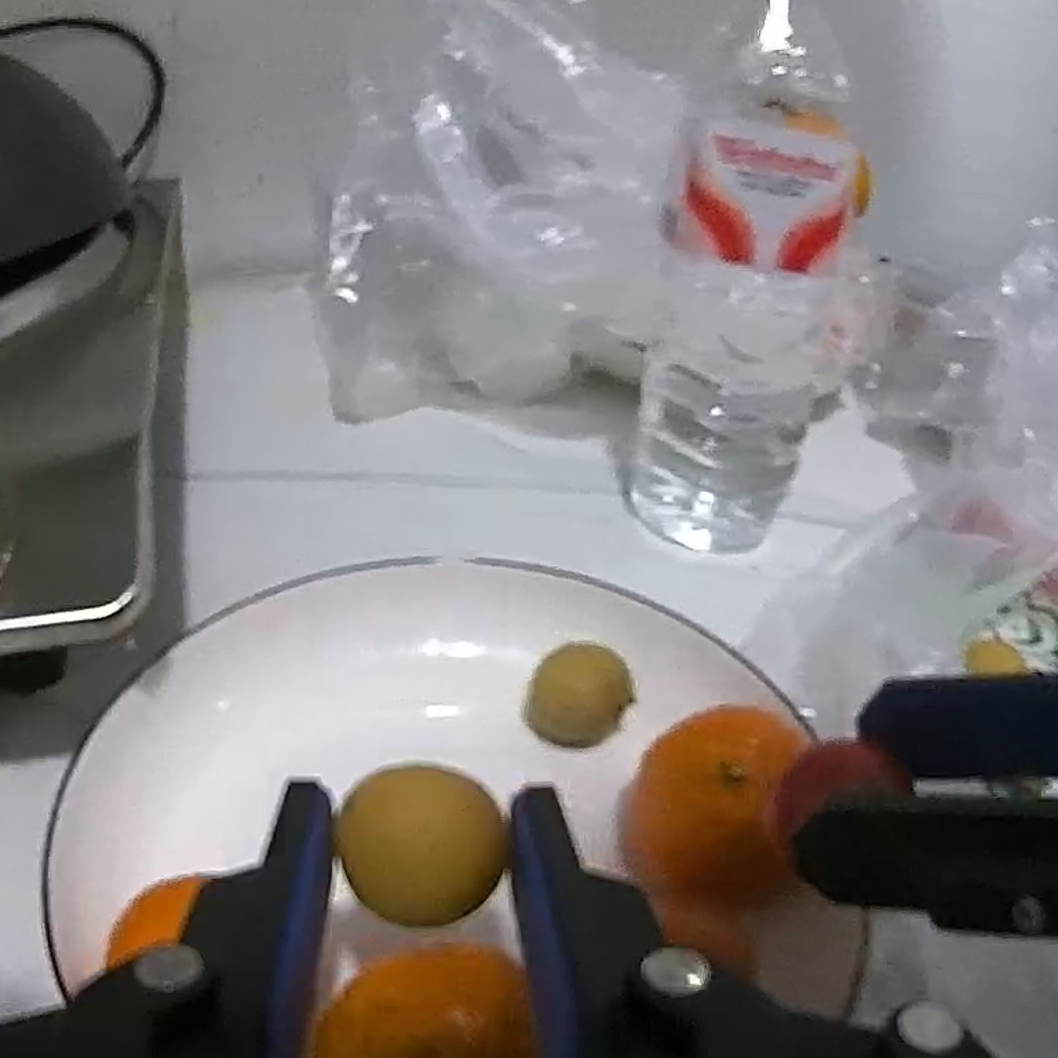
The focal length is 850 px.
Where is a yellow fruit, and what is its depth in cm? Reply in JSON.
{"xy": [422, 845], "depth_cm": 11.1}
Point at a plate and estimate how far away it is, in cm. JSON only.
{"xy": [422, 608], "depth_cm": 23.4}
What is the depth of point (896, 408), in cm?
37.1
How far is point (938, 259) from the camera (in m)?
0.628
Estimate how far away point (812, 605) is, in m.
0.236
